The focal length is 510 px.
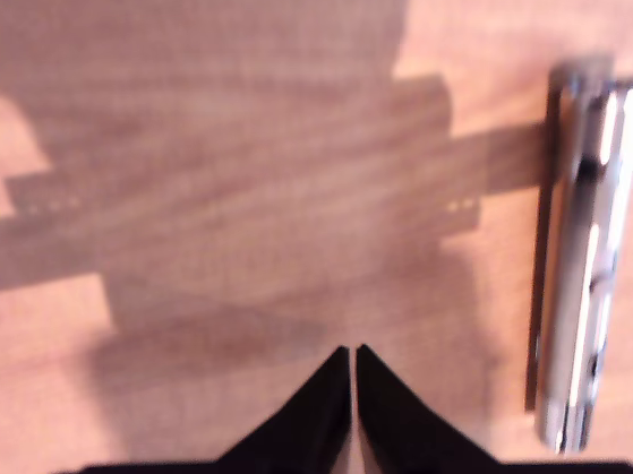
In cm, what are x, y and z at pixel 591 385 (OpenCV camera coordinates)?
(8.1, 4.4, 14.7)

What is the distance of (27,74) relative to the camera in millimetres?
107

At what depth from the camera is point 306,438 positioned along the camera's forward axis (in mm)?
85

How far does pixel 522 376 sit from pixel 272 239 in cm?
9.6

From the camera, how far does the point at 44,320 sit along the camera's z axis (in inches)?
5.19

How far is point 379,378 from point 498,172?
62 millimetres

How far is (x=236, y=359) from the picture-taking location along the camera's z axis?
14.5 cm

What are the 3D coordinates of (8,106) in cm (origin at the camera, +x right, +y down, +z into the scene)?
(-6.3, -2.7, 11.0)

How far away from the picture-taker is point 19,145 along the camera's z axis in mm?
113

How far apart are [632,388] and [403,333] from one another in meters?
0.092

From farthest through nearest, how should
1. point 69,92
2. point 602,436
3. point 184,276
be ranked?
point 602,436 → point 184,276 → point 69,92

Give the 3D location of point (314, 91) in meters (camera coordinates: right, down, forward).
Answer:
(0.000, -0.033, 0.116)

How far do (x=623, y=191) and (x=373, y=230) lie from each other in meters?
0.062

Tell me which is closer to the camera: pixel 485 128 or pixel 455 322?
pixel 485 128

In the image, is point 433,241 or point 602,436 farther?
point 602,436

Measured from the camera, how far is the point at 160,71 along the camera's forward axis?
110 mm

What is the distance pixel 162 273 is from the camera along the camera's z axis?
0.131 metres

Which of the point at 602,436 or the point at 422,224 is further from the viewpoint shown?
the point at 602,436

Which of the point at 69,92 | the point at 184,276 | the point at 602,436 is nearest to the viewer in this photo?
the point at 69,92

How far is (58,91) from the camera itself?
110 mm

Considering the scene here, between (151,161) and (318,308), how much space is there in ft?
0.190

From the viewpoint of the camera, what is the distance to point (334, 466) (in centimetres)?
9.8

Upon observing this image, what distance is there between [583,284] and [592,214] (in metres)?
0.020
